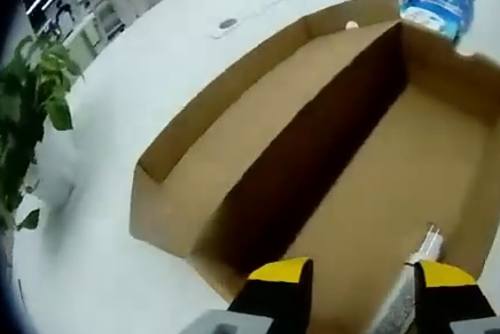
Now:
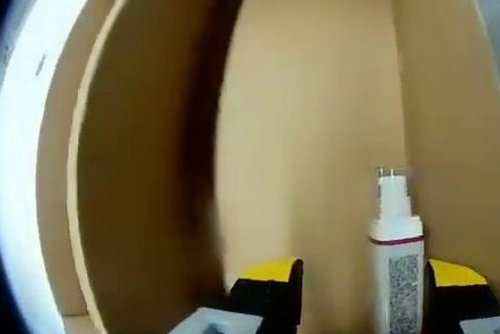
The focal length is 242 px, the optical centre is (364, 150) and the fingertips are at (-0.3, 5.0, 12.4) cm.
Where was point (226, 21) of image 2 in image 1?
[380, 109]
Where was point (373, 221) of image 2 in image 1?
[412, 253]
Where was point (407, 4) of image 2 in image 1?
[492, 145]
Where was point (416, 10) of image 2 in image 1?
[495, 148]
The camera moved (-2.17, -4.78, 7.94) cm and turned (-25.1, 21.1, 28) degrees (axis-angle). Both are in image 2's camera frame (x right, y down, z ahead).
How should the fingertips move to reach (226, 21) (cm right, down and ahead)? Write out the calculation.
Same point in image 1: (380, 109)
Lens distortion: too large to triangulate
Depth by eye: about 13.9 cm
Right of the camera: about -10.3 cm
Down from the camera: about -9.6 cm
Offset = (right, down, depth) - fingertips = (-10.3, -9.6, 13.9) - (-0.3, 5.0, 12.4) = (-10.0, -14.6, 1.5) cm
Would the fingertips close on that exact spot? no
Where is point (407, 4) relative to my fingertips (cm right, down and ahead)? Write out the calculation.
Same point in image 1: (492, 145)
Lens distortion: too large to triangulate
Depth by eye: about 14.9 cm
Right of the camera: about 3.1 cm
Down from the camera: about -10.5 cm
Offset = (right, down, depth) - fingertips = (3.1, -10.5, 14.9) - (-0.3, 5.0, 12.4) = (3.4, -15.5, 2.5) cm
Would the fingertips close on that exact spot? no
